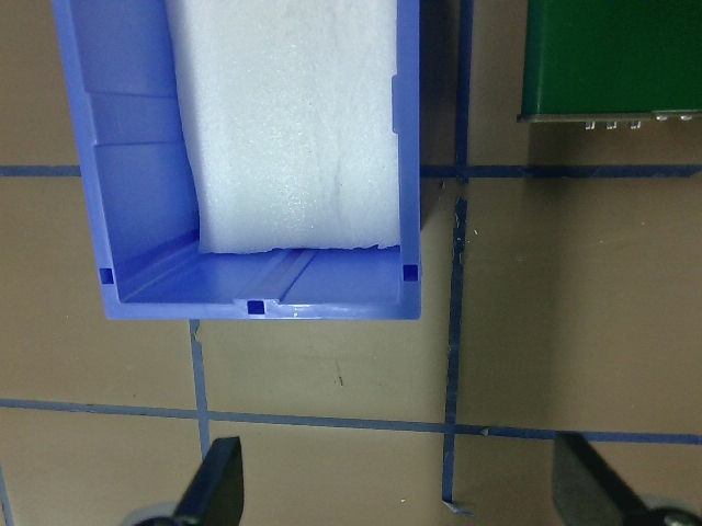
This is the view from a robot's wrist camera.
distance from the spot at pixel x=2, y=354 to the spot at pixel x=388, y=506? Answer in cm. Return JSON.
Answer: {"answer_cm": 41.4}
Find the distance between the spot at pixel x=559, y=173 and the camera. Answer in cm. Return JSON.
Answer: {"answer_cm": 40.4}
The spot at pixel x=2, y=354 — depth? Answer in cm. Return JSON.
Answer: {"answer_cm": 50.7}
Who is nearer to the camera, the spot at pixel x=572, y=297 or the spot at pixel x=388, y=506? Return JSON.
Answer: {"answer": "spot at pixel x=572, y=297"}
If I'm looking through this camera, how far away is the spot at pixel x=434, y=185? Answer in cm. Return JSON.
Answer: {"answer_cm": 41.7}
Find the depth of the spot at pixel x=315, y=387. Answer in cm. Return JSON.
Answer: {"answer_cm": 47.8}
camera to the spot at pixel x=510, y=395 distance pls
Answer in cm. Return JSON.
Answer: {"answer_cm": 45.9}
